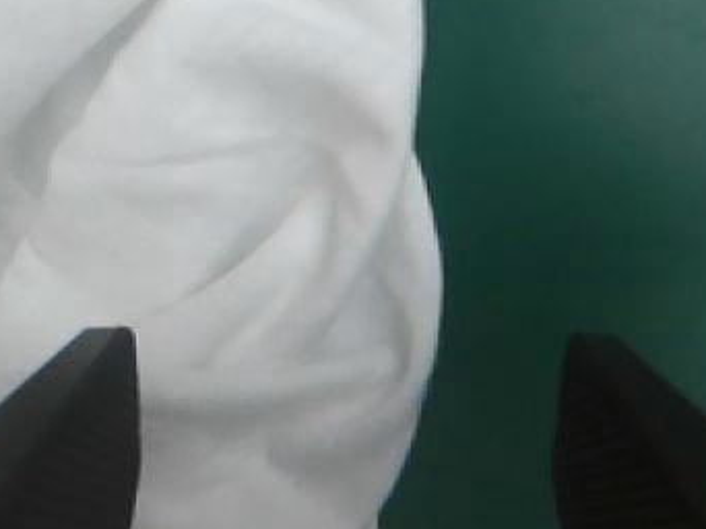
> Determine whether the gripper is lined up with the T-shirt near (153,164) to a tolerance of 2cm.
no
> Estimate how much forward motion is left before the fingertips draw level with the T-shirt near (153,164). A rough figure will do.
Approx. 0.02m.
